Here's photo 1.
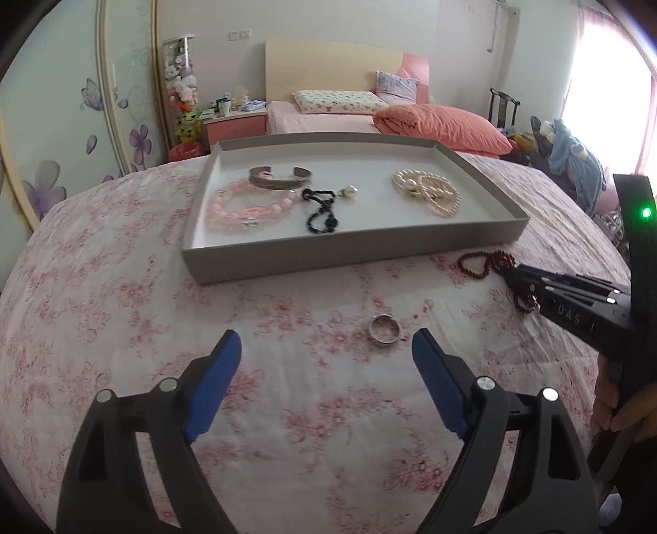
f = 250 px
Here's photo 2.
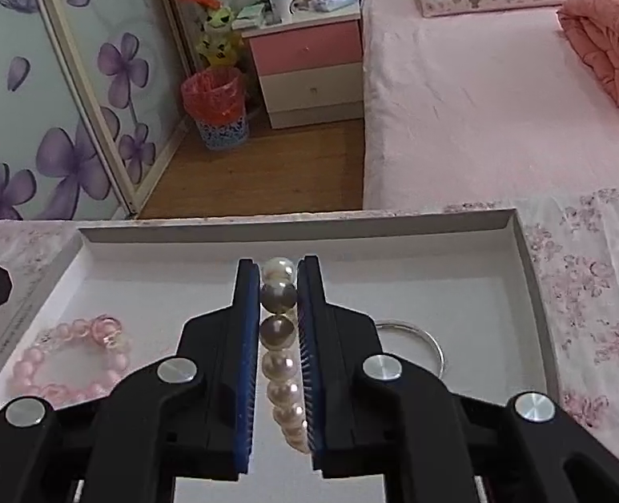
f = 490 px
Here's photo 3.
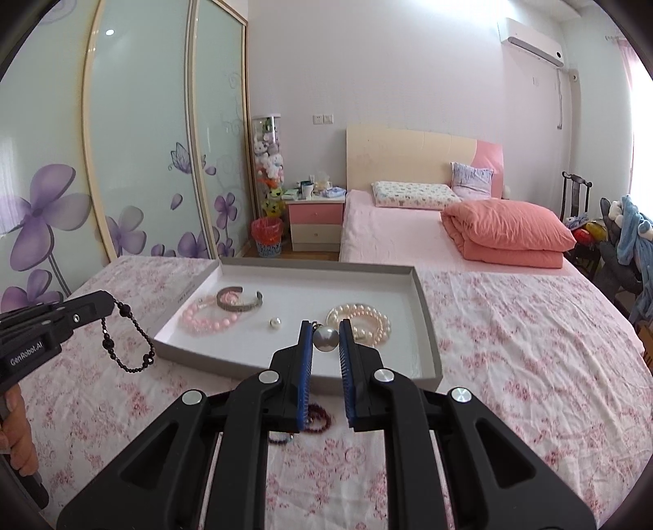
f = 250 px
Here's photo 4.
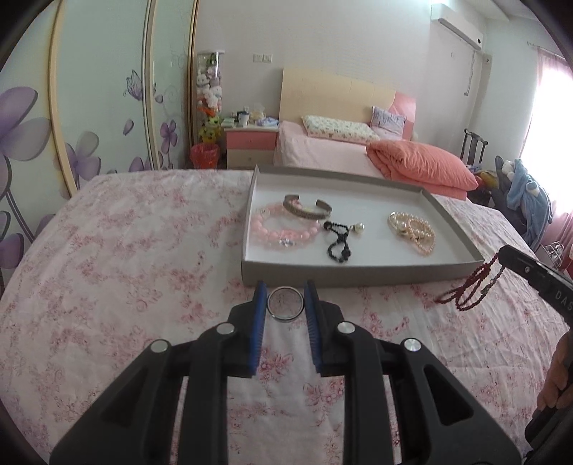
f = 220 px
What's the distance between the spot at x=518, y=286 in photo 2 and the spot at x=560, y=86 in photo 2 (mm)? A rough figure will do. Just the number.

973

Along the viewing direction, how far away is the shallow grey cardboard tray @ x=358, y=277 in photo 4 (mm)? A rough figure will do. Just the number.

199

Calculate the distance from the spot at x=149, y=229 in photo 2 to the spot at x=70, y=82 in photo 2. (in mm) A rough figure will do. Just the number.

1313

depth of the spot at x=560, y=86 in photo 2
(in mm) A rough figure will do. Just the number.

1024

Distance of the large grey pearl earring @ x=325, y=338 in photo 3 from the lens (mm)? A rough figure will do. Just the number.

117

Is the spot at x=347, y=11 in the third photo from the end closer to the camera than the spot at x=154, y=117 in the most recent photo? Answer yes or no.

No

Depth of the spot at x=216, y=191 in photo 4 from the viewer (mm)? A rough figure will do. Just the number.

326

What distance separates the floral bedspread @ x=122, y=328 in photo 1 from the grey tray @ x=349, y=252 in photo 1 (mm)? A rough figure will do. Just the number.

176

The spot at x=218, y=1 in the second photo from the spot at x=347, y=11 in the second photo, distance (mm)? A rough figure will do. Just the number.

570

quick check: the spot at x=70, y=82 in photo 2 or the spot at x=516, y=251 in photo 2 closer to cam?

spot at x=516, y=251 in photo 2

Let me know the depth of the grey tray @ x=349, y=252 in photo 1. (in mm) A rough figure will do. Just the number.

174

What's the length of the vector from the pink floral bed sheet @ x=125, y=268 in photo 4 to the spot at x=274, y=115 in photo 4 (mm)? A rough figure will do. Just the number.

2116

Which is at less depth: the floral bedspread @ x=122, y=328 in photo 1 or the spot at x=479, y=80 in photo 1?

floral bedspread @ x=122, y=328 in photo 1

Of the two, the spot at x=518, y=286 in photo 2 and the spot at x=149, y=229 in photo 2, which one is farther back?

spot at x=149, y=229 in photo 2

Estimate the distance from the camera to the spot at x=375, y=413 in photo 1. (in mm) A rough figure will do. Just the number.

117

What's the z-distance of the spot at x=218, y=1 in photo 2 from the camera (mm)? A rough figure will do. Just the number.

1831

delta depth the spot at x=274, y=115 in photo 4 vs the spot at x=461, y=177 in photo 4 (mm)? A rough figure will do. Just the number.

901

